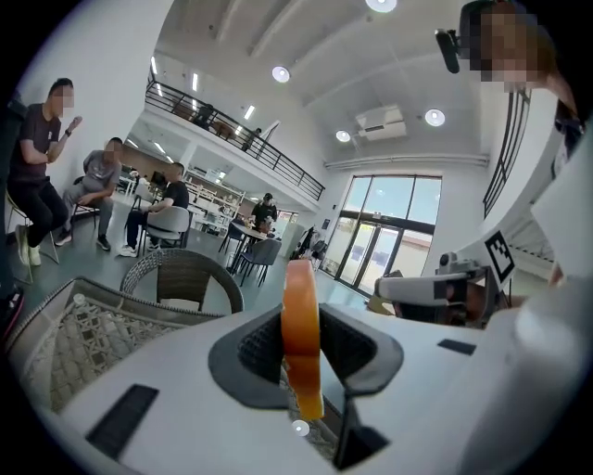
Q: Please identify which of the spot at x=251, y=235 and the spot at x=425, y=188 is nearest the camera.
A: spot at x=251, y=235
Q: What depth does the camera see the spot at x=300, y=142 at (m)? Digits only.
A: 5.14
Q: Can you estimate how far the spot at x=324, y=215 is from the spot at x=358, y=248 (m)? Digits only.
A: 1.99
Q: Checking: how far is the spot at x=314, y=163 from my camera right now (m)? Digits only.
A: 5.75
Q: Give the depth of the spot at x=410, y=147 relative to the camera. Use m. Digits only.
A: 3.33
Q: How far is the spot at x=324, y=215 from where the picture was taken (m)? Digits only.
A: 5.79
